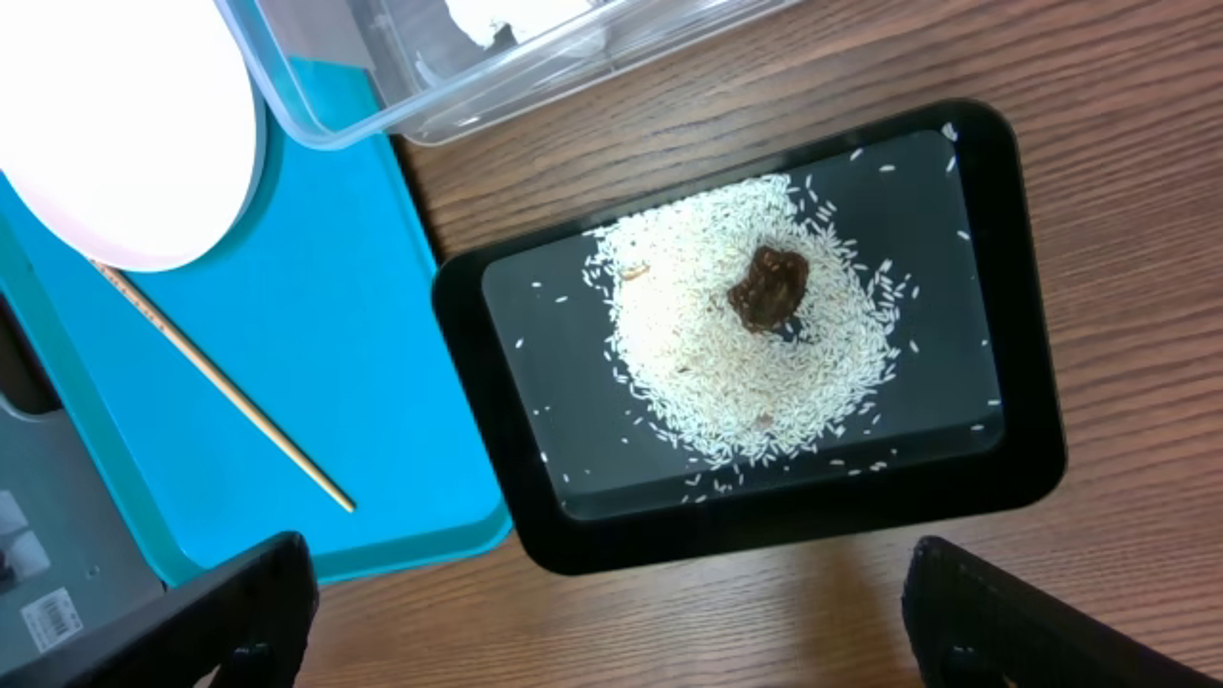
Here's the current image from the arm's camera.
> In the real world, how wide is the rice seen at (x=719, y=375)? I need it in inches. Roughly is fine. Say it as you would aloud.
Five inches
> How wide is the black tray seen at (x=965, y=432) from the gripper's point of view? I need it in inches. Roughly is fine. Say it as you would aloud.
Eight inches
> How long is the black tray seen at (x=965, y=432) please? I need it in inches. Roughly is fine. Say it as you would aloud.
Eleven inches
